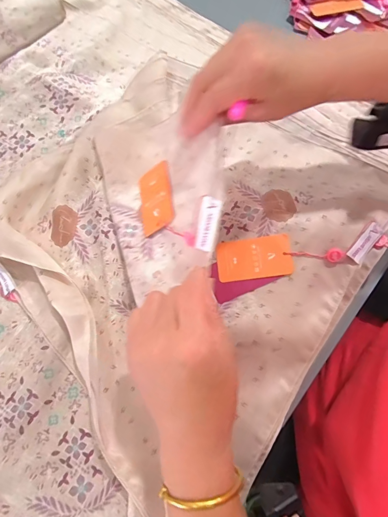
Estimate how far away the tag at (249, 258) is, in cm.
35.5
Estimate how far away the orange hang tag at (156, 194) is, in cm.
35.5
